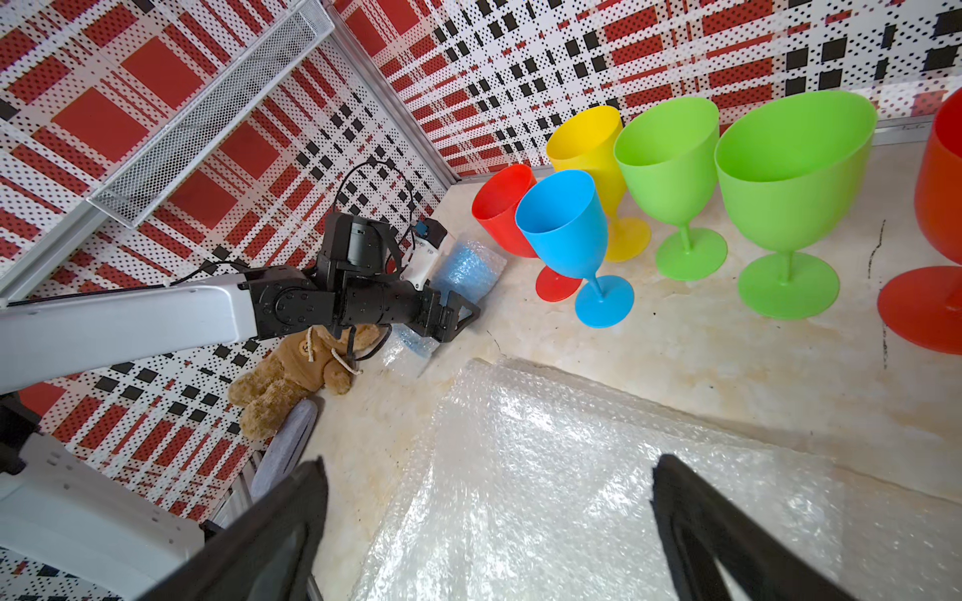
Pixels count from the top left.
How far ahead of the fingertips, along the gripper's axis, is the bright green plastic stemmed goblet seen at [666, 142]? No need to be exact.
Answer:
30 centimeters
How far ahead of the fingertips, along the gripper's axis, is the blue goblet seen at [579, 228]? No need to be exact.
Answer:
24 centimeters
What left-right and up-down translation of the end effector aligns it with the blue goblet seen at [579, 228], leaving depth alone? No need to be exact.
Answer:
right 9 centimeters, up 0 centimeters
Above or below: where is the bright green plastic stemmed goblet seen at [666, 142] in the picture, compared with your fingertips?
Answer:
above
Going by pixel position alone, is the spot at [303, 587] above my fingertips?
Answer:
no
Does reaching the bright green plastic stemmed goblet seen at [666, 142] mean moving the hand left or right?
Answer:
right
